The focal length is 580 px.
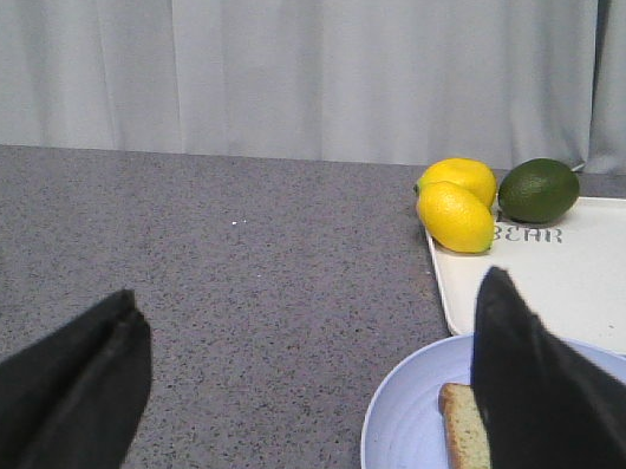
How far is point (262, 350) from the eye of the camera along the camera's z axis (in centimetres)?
44.3

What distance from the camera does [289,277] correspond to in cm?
53.0

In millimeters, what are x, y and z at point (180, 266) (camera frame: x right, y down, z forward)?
(-123, 29, 542)

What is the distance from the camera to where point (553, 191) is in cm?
58.4

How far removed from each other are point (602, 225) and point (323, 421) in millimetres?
413

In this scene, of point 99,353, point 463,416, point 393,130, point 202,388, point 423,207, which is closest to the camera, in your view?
point 99,353

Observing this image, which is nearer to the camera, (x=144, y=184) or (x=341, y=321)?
(x=341, y=321)

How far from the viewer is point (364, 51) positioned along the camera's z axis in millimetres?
694

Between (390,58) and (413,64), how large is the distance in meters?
0.030

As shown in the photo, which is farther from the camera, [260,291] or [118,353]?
[260,291]

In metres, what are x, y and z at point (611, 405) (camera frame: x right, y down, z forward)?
(0.038, 0.022, 0.075)

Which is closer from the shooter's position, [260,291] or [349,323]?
[349,323]

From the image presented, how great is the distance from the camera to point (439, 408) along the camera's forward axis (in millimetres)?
379

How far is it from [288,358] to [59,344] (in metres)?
0.360

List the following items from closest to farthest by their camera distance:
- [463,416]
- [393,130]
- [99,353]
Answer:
[99,353], [463,416], [393,130]

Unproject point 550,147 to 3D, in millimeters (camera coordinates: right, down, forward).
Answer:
(306, -112, 738)

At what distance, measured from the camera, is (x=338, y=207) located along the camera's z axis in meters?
0.654

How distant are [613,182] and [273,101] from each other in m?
0.447

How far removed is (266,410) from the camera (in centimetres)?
39.2

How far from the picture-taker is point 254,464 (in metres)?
0.355

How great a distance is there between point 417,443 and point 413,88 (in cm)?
47.1

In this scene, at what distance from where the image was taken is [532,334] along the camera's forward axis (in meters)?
0.089

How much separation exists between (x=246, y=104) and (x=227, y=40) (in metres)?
0.082
